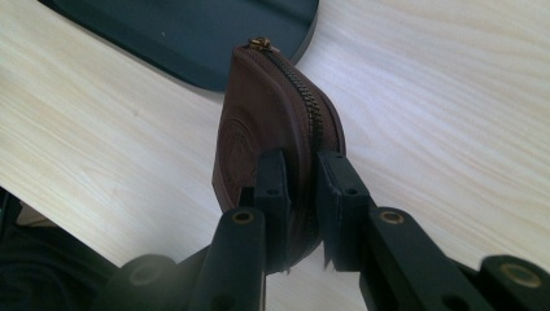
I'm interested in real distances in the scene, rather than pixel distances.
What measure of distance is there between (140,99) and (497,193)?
0.328 m

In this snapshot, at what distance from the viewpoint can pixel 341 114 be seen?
24.4cm

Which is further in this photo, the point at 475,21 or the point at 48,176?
the point at 48,176

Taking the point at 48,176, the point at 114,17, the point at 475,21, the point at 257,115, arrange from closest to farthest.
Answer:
the point at 257,115, the point at 475,21, the point at 114,17, the point at 48,176

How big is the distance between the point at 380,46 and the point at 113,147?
0.266 meters

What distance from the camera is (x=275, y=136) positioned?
0.125 meters

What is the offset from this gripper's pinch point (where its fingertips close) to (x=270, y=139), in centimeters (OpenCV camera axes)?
(-1.1, -1.4, 1.7)

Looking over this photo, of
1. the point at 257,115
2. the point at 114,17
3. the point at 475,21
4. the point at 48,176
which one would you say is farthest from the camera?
the point at 48,176

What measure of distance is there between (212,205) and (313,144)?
0.180 m

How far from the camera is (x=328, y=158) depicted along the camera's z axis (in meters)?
0.100

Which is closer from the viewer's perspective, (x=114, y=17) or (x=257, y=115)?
(x=257, y=115)

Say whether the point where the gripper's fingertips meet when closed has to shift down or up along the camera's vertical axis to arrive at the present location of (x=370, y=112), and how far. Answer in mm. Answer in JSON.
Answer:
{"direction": "up", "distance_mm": 43}

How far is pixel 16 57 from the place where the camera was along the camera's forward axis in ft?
0.937

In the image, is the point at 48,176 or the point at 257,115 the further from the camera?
the point at 48,176

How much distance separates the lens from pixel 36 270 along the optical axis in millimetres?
335

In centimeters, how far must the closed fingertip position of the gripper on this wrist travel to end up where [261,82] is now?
4.6

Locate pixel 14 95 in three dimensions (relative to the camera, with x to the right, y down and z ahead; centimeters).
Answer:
(-26.9, -6.2, 29.0)

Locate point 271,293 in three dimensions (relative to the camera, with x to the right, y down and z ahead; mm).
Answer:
(-3, 134, 272)

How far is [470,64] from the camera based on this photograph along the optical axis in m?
0.225

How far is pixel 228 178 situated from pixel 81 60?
22.9 centimetres

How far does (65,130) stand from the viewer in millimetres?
286

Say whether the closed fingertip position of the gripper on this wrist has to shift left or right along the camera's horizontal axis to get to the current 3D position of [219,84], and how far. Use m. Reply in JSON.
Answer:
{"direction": "left", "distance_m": 0.058}

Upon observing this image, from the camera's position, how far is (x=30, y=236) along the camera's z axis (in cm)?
35.3

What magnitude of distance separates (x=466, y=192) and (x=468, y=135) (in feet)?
0.158

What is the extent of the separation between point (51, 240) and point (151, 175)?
0.191 m

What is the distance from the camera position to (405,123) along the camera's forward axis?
0.237 meters

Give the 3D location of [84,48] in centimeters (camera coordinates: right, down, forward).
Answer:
(-18.5, -10.4, 27.3)
